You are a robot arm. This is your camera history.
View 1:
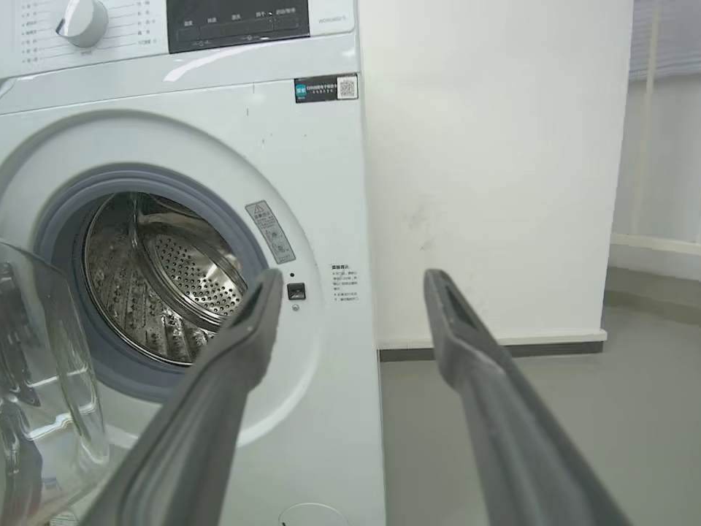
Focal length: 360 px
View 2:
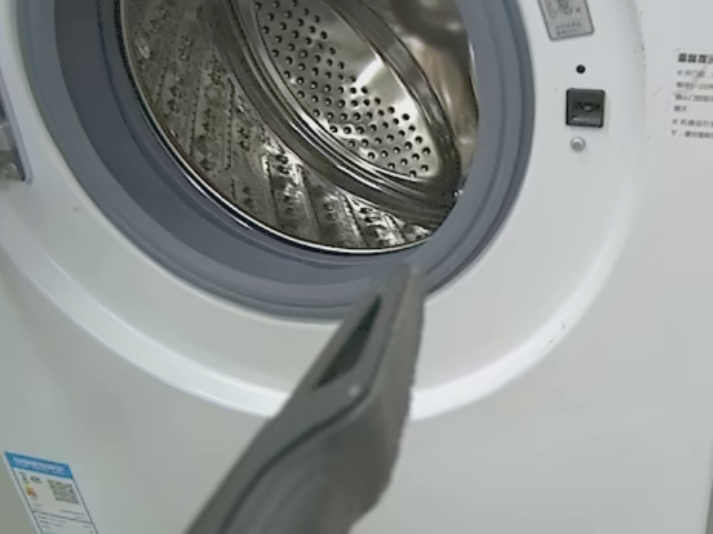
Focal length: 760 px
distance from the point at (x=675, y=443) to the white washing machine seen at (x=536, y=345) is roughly 11.6 cm
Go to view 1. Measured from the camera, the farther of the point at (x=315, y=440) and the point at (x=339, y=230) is the point at (x=315, y=440).
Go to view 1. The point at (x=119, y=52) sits 38.1 cm from the camera.
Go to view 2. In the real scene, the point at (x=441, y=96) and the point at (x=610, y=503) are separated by 49.6 cm, point to point.
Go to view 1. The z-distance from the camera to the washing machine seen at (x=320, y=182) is 40.0 cm.
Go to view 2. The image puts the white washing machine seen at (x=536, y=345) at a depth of 49.7 cm.
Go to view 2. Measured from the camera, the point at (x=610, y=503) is 53.0 cm away.
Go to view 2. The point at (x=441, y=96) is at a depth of 85.5 cm.
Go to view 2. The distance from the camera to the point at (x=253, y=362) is 61.5 cm.
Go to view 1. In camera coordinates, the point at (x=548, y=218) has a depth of 98.0 cm.
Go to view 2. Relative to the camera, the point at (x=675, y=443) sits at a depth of 48.2 cm.
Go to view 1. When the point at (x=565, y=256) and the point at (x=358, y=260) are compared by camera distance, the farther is the point at (x=565, y=256).
